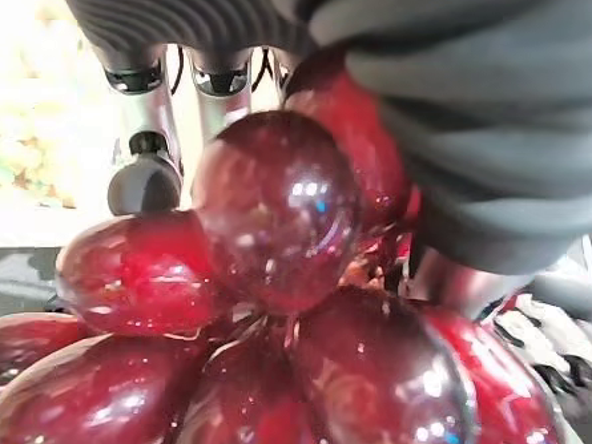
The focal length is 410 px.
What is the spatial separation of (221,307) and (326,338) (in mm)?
20

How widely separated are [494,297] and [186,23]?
78 mm

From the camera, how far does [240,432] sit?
0.06m

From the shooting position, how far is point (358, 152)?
69 millimetres

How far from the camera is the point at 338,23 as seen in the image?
0.06 m

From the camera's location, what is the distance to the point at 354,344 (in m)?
0.07

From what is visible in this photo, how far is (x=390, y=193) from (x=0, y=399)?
7.7 cm

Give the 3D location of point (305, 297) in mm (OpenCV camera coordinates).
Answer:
(1, 13, 68)

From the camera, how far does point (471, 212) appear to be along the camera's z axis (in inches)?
2.66

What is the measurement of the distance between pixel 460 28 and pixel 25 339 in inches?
3.68

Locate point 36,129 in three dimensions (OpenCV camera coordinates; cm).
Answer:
(-22.8, -8.1, 36.0)

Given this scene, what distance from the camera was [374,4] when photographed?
0.175 feet

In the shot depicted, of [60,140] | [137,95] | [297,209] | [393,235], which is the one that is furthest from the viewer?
[60,140]

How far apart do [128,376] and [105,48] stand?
0.255ft

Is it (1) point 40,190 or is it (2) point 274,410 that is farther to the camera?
(1) point 40,190

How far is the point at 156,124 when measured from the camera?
0.13 m

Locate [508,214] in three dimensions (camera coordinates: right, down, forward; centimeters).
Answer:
(3.1, -0.1, 6.4)

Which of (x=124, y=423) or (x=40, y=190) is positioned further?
(x=40, y=190)

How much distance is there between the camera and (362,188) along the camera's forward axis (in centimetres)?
7.0

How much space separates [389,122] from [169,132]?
0.09 meters

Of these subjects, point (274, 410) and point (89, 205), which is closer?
point (274, 410)

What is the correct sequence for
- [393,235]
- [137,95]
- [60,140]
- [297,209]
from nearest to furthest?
[297,209], [393,235], [137,95], [60,140]

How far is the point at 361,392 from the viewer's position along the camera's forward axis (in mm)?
62
